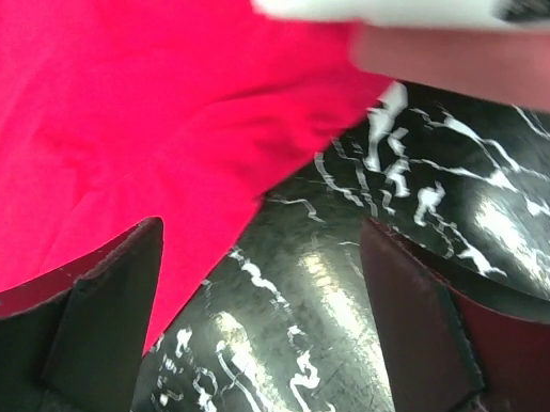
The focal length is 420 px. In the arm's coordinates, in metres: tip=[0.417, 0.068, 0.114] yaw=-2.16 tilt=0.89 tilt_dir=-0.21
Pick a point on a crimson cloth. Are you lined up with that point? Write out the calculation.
Crimson cloth: at (107, 88)
Going straight down, the gripper lands at: (334, 199)
Offset right in the picture ~ -0.158 m
Offset up in the picture ~ 0.072 m
Picture right, in the arm's axes = (cos(yaw), sin(yaw)) = (cos(-2.16), sin(-2.16)) = (-0.556, -0.831)
Picture up, in the arm's axes = (-sin(yaw), cos(yaw)) = (0.831, -0.556)
Move = offset right * picture right + offset up * picture up = -0.158 * (-0.556, -0.831) + 0.072 * (0.831, -0.556) = (0.148, 0.091) m
New position = tip + move = (0.417, 0.068) + (0.148, 0.091) = (0.565, 0.159) m
Length of the move = sqrt(0.148**2 + 0.091**2) = 0.174 m
Lined up (within 0.02 m)? 0.174 >= 0.02, so no
